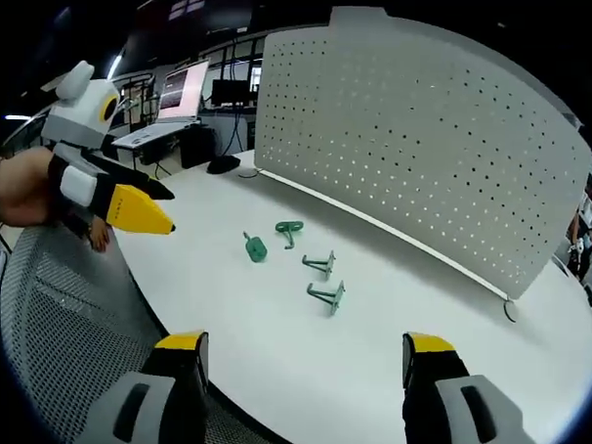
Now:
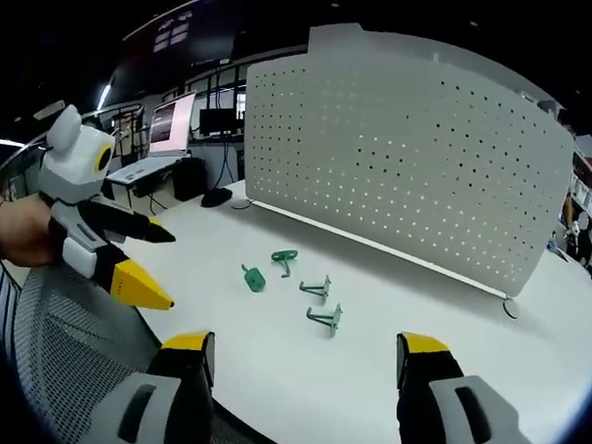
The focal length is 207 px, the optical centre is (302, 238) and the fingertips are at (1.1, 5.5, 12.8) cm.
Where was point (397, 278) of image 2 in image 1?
[402, 262]
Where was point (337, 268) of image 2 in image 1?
[342, 244]
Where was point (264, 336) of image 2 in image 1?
[262, 310]
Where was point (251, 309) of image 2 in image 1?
[251, 280]
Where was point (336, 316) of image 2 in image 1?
[338, 294]
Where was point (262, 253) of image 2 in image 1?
[266, 222]
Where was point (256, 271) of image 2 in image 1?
[258, 240]
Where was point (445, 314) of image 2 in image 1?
[447, 306]
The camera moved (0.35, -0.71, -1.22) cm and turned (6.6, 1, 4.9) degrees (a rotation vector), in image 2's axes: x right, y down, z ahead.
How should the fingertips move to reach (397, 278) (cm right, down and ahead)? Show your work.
Same point in image 1: (402, 262)
Lens distortion: small
With the camera's turn undone = (402, 262) rotated by (-6.6, -1, -4.9) degrees = (402, 278)
Shift in x = 402 − 397 = 5 px, too small to triangulate
Depth ≈ 32.1 cm
Right of the camera ≈ 16.1 cm
Down from the camera ≈ 6.8 cm
From the fingertips = (right, down, depth) − fingertips = (16.1, 6.8, 32.1) − (1.1, 5.5, 12.8) = (15.0, 1.3, 19.3) cm
Would the fingertips close on that exact spot? no
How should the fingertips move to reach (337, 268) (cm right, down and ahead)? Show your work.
Same point in image 1: (342, 244)
Lens distortion: small
With the camera's turn undone = (342, 244) rotated by (-6.6, -1, -4.9) degrees = (340, 265)
Shift in x = 340 − 337 = 3 px, too small to triangulate
Depth ≈ 33.8 cm
Right of the camera ≈ 5.9 cm
Down from the camera ≈ 5.1 cm
From the fingertips = (right, down, depth) − fingertips = (5.9, 5.1, 33.8) − (1.1, 5.5, 12.8) = (4.8, -0.4, 21.0) cm
Would the fingertips close on that exact spot? no
